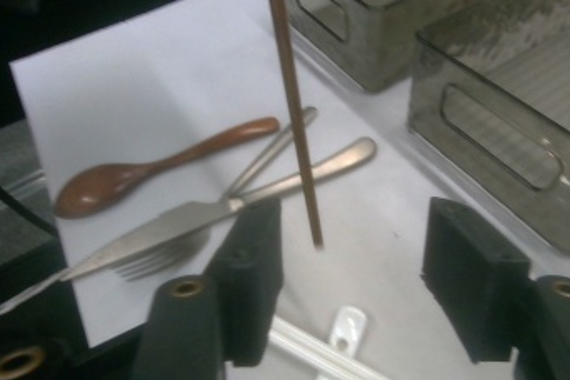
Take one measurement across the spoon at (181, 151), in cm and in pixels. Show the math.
Real span ≈ 16.6 cm
Edges: (56, 206), (261, 118)
Span in the image = sqrt((261 - 56)^2 + (206 - 118)^2) = 223 px
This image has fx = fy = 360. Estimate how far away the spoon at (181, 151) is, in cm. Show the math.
Distance = focal length * real span / span in the image = 360 * 16.6 / 223 = 26.8 cm
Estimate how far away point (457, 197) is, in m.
0.247
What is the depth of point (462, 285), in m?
0.079
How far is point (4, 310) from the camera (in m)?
0.291
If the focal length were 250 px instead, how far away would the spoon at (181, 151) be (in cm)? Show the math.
Distance = focal length * real span / span in the image = 250 * 16.6 / 223 = 18.6 cm
